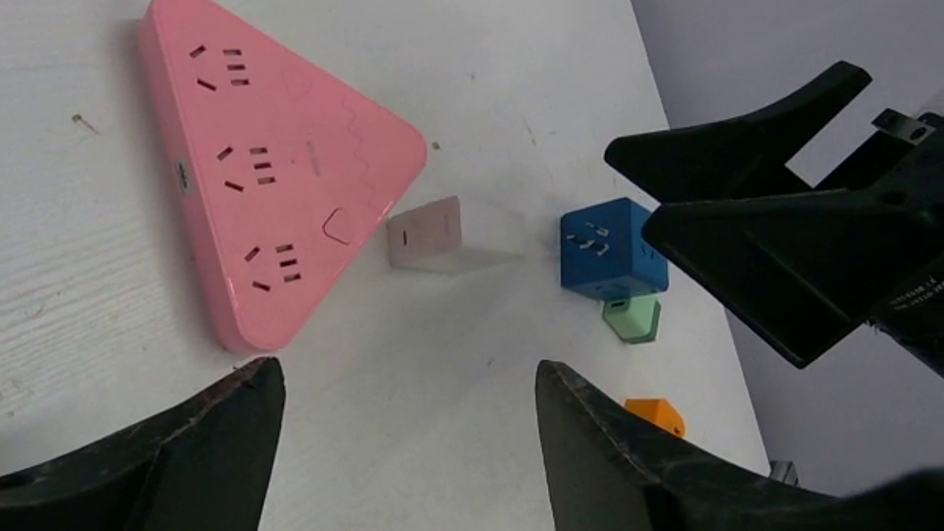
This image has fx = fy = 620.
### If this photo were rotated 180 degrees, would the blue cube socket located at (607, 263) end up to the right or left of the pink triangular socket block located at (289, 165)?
Left

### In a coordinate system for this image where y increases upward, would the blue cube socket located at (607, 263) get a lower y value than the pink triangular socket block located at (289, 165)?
Yes

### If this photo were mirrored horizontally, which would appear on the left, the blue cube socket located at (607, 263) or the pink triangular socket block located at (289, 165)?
The blue cube socket

